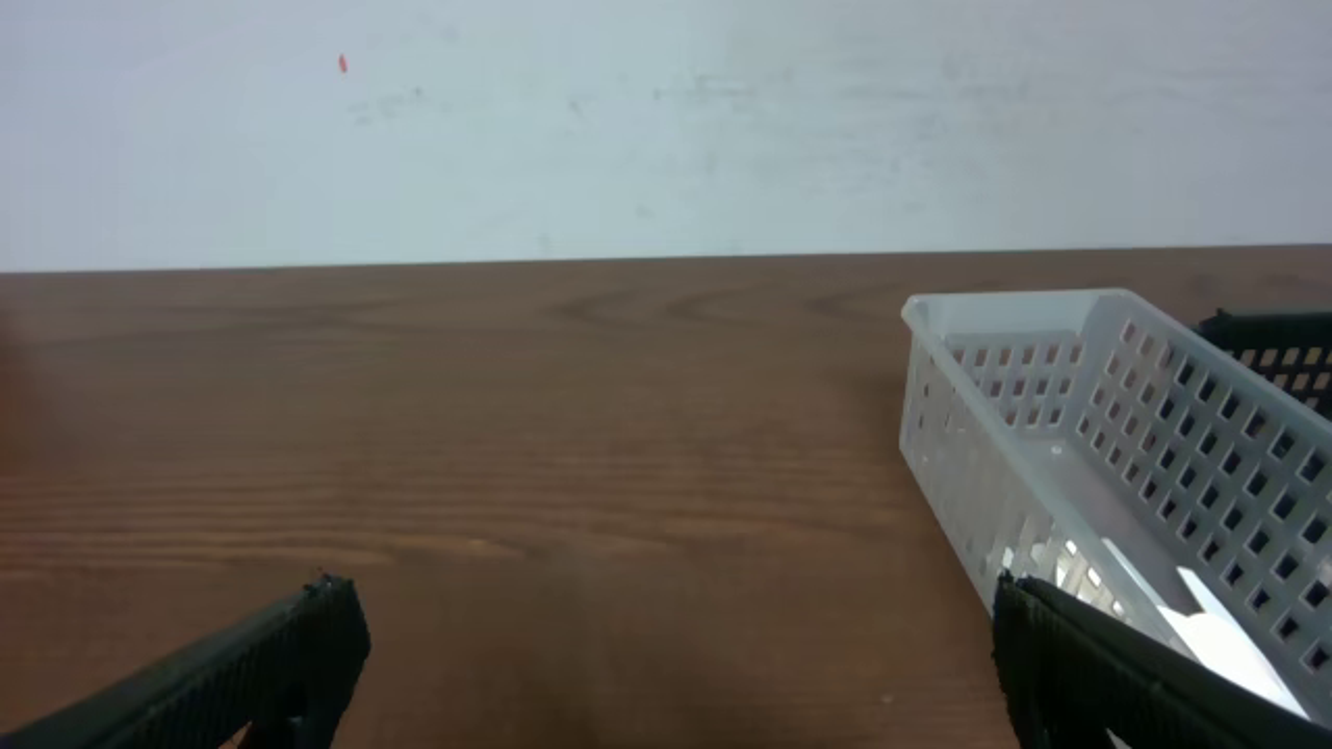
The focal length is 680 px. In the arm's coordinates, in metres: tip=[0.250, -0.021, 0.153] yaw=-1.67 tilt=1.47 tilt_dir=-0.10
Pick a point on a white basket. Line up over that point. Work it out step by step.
White basket: pixel (1093, 433)
Going straight down, the gripper lands: below the image
Error right in the image ≈ 0.237 m
Error up in the image ≈ 0.235 m
Image right, in the arm's axes = (cos(yaw), sin(yaw)) = (cos(-1.67), sin(-1.67)) = (-0.099, -0.995)
Image up, in the arm's axes = (-sin(yaw), cos(yaw)) = (0.995, -0.099)
Move = error right × image right + error up × image up = 0.237 × (-0.099, -0.995) + 0.235 × (0.995, -0.099) = (0.210, -0.259) m
Goal = tip + move = (0.250, -0.021) + (0.210, -0.259) = (0.460, -0.280) m
Distance to move = √(0.210² + (-0.259)²) = 0.333 m
Already lined up (within 0.02 m)? 0.333 ≥ 0.02, so no
